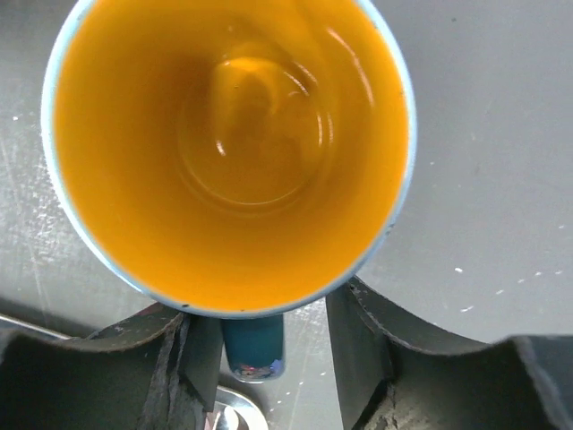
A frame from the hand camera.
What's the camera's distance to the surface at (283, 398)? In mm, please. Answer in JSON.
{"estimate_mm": 234}
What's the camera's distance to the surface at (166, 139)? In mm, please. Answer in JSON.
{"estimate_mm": 132}
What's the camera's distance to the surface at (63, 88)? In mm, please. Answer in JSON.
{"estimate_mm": 77}
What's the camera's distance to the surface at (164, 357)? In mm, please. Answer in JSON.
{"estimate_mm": 65}
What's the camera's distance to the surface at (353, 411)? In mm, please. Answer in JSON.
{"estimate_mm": 94}
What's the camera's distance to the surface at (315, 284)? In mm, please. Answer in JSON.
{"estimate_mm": 83}
